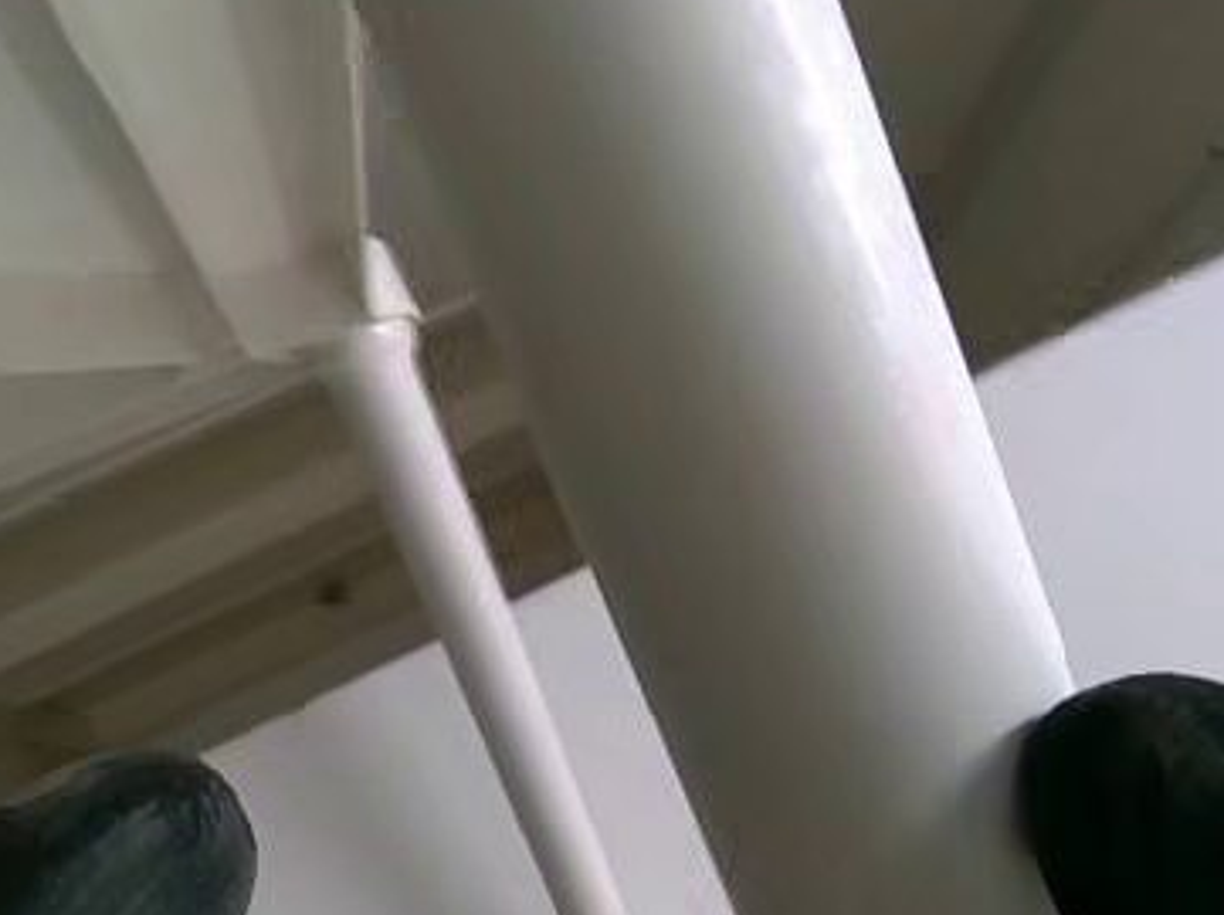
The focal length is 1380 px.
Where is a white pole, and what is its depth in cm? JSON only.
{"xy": [608, 32], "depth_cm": 7.8}
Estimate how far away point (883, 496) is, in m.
0.09
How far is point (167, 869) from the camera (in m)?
0.09
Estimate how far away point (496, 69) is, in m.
0.08
